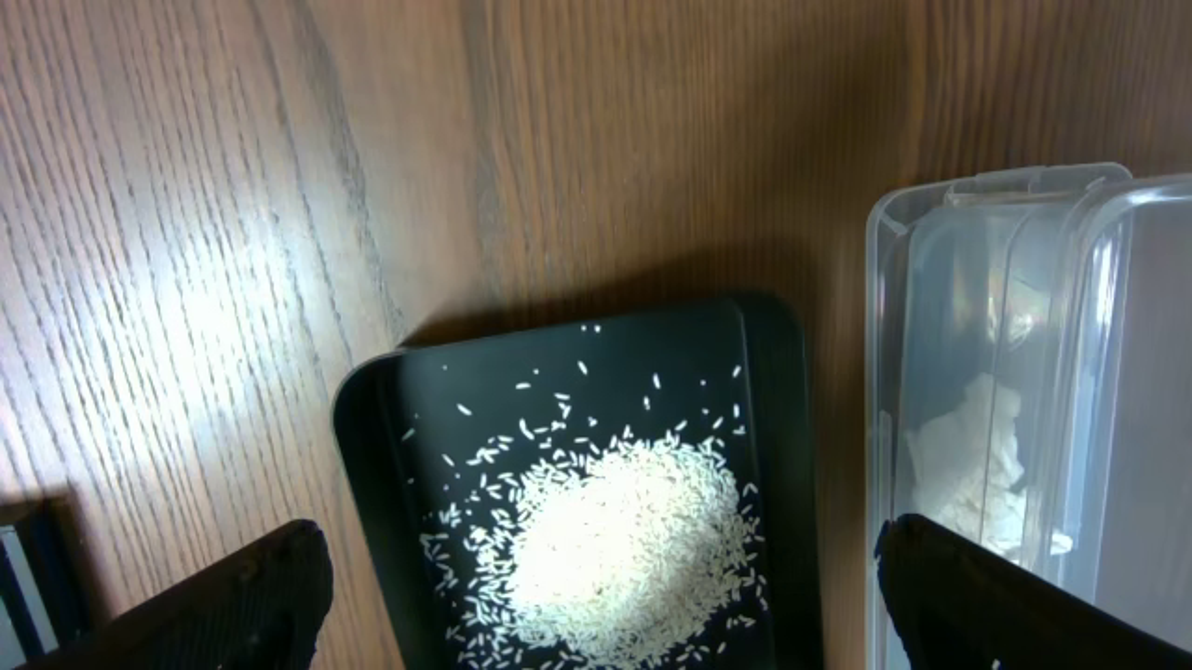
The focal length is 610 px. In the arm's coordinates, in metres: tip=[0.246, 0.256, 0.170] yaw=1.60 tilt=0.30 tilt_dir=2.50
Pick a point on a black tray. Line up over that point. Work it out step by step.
Black tray: at (690, 343)
Where the gripper would land: (522, 322)
Error right in the picture ~ 0.077 m
Error up in the picture ~ -0.011 m
Picture right, in the arm's axes = (cos(yaw), sin(yaw)) = (cos(1.60), sin(1.60)) = (-0.029, 1.000)
Picture up, in the arm's axes = (-sin(yaw), cos(yaw)) = (-1.000, -0.029)
Move = error right * picture right + error up * picture up = 0.077 * (-0.029, 1.000) + (-0.011) * (-1.000, -0.029) = (0.009, 0.077) m
New position = tip + move = (0.246, 0.256) + (0.009, 0.077) = (0.255, 0.333) m
Length of the move = sqrt(0.009**2 + 0.077**2) = 0.078 m
Lined up already (within 0.02 m)? 0.078 >= 0.02, so no
